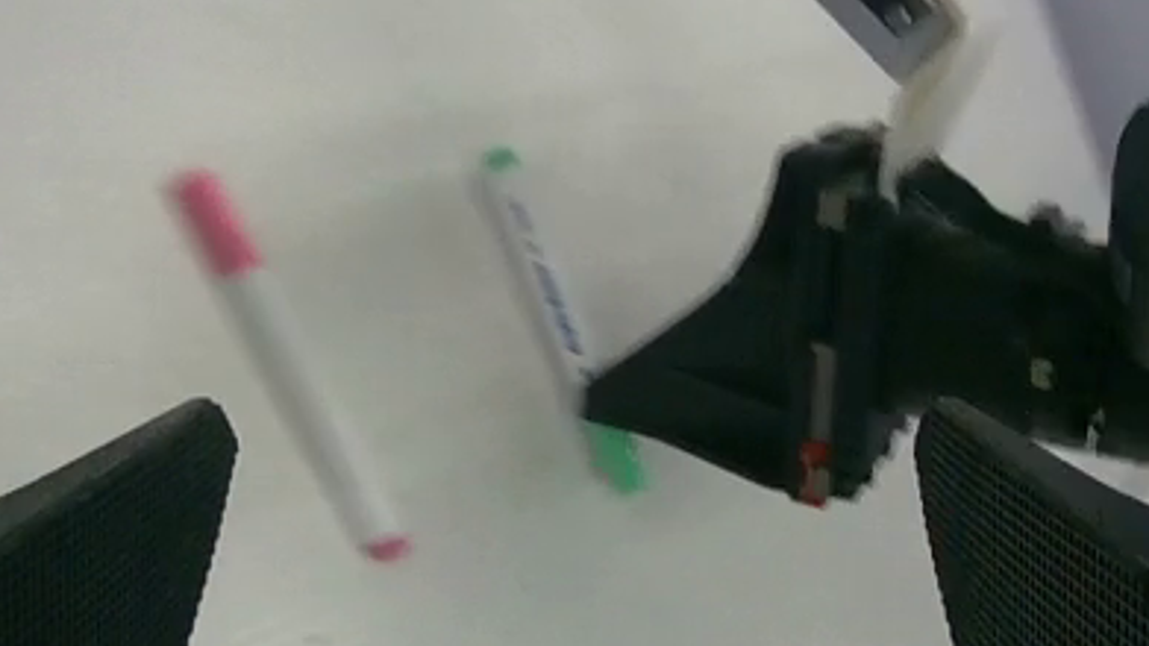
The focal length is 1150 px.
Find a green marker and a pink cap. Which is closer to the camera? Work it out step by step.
Green marker: at (612, 450), depth ≈ 39.6 cm
Pink cap: at (201, 198), depth ≈ 31.4 cm
Comparison: 31.4 < 39.6
Closer to the camera: pink cap
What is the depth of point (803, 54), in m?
0.557
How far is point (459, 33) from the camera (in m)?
0.404
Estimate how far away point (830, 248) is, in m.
0.301
